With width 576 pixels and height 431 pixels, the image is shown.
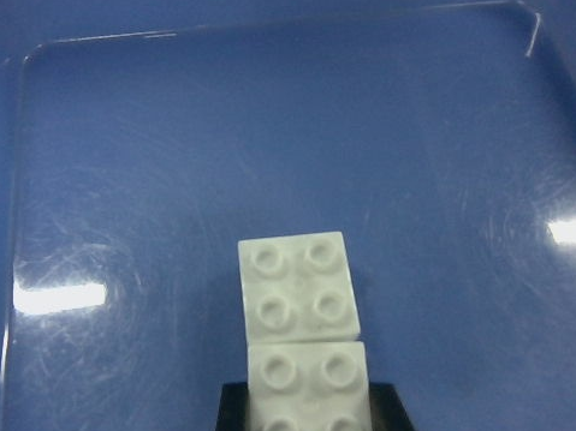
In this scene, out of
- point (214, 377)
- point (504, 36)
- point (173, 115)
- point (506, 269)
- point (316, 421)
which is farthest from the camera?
point (504, 36)

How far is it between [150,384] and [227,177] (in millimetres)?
75

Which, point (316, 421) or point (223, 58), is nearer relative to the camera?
point (316, 421)

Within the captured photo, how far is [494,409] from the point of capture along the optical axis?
0.17 m

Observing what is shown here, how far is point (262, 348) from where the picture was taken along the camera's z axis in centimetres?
14.7

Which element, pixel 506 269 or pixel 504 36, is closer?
pixel 506 269

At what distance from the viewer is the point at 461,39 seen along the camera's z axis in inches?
9.18

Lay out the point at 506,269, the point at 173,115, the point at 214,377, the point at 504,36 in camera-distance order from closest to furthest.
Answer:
the point at 214,377, the point at 506,269, the point at 173,115, the point at 504,36

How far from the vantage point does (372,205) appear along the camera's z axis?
195 mm

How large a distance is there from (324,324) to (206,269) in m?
0.05

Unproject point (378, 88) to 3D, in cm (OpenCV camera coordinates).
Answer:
(3.5, -5.0, 21.9)

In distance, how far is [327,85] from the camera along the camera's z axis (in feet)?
0.72

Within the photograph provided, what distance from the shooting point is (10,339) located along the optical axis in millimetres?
168

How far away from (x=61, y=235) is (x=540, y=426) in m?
0.16

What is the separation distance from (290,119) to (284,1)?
0.175 ft

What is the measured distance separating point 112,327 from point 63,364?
0.02 m

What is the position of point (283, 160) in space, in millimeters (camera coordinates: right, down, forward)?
(-2, -20, 202)

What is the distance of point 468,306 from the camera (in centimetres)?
18.0

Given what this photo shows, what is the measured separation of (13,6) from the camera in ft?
0.67

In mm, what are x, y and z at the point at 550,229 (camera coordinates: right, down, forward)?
(90, 5, 194)

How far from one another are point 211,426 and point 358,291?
6.2 centimetres

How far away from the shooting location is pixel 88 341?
0.554 ft
